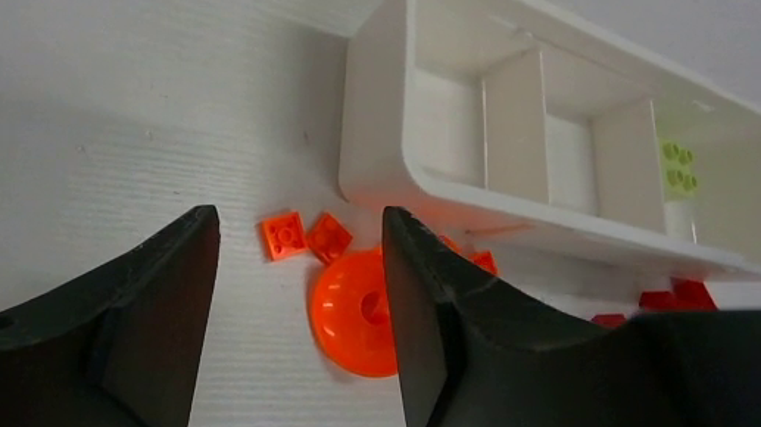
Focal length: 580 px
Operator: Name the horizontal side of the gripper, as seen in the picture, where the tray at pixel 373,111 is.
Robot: Right
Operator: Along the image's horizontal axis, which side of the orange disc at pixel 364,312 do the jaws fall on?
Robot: Left
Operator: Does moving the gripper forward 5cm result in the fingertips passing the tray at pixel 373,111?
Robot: Nope
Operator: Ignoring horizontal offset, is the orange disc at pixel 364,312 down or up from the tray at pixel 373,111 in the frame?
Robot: Down
